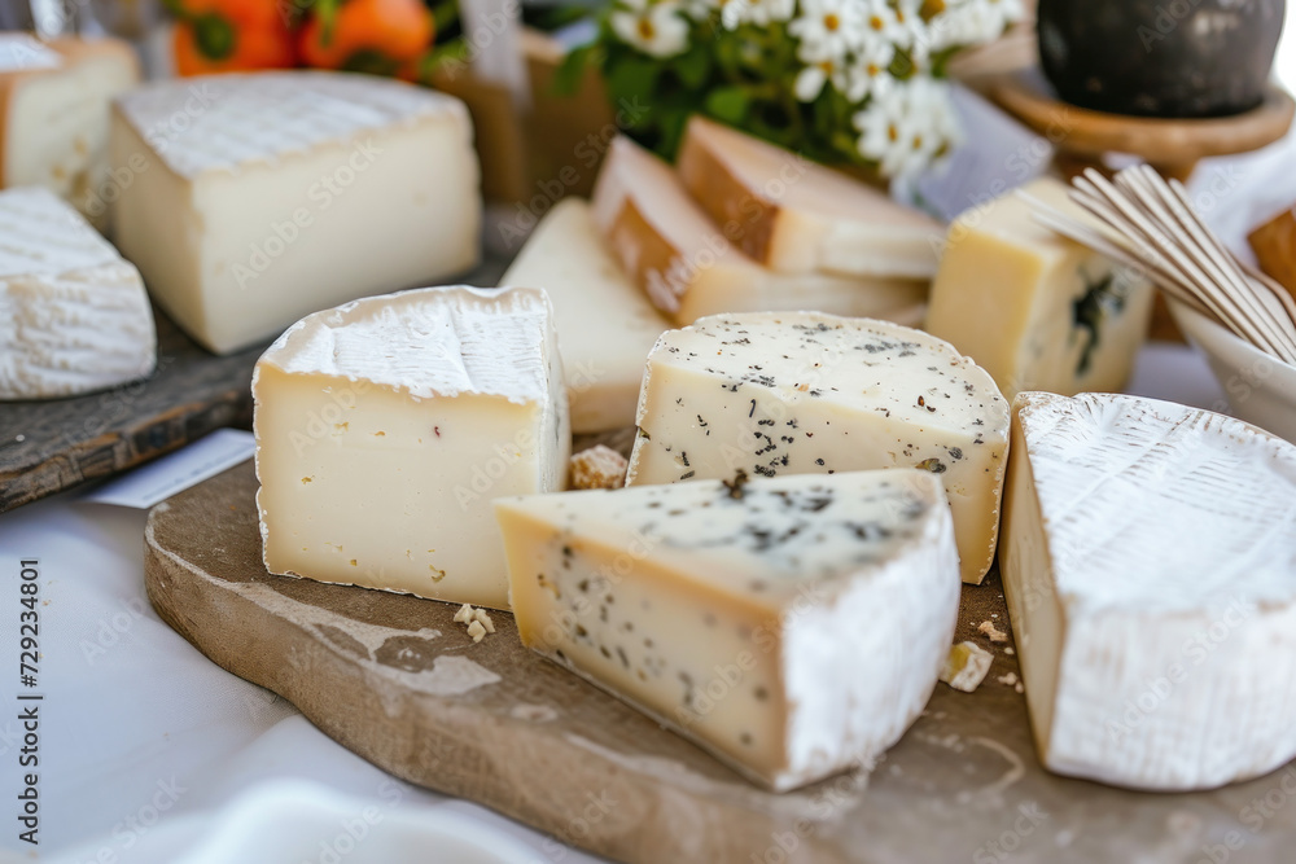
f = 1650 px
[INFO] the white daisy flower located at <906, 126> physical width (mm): 35
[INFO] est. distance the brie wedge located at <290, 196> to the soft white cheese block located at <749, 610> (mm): 268
